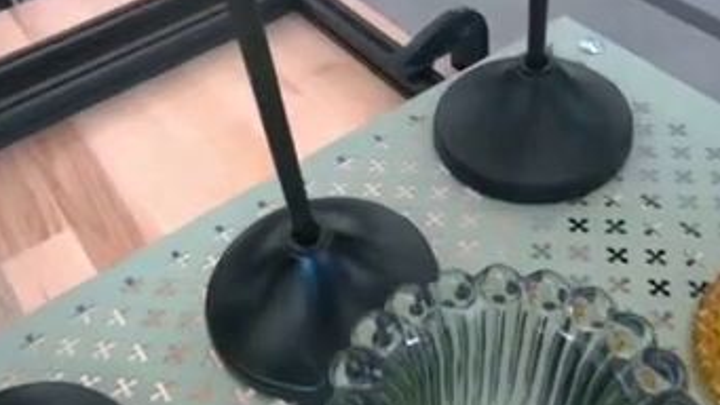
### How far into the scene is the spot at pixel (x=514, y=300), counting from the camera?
Roughly 0.083 m.

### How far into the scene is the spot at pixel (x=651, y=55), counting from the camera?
Roughly 1.855 m.

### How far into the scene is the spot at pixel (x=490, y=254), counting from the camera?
Roughly 0.203 m.

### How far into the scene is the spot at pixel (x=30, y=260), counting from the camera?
Roughly 0.419 m.

